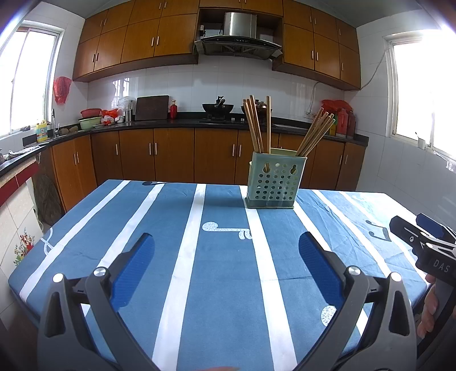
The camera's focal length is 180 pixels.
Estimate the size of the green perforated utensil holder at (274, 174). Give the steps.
True size ≈ 15.6 cm
Opposite edges: (271, 208), (280, 149)
Apparent size = sqrt((280 - 271)^2 + (208 - 149)^2) = 60 px
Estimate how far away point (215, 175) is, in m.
1.637
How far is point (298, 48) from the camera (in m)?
1.328
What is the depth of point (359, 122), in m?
1.648
